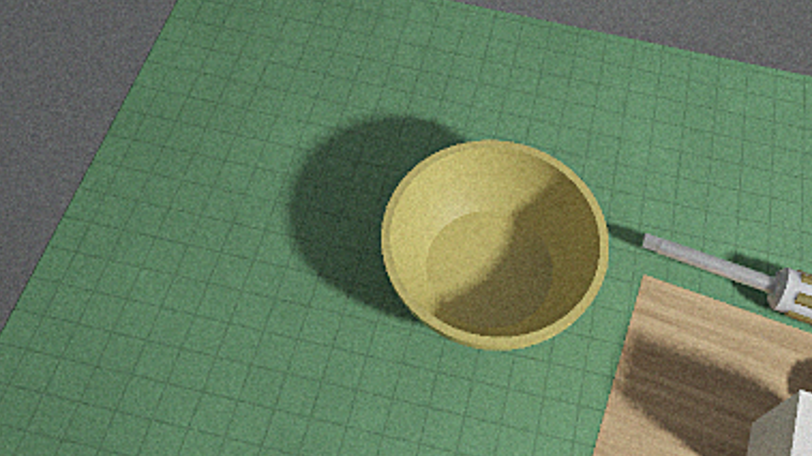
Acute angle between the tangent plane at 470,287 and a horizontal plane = 0 deg
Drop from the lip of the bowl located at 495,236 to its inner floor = 40 mm
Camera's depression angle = 63 deg
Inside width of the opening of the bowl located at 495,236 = 111 mm
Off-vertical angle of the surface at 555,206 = 29 deg
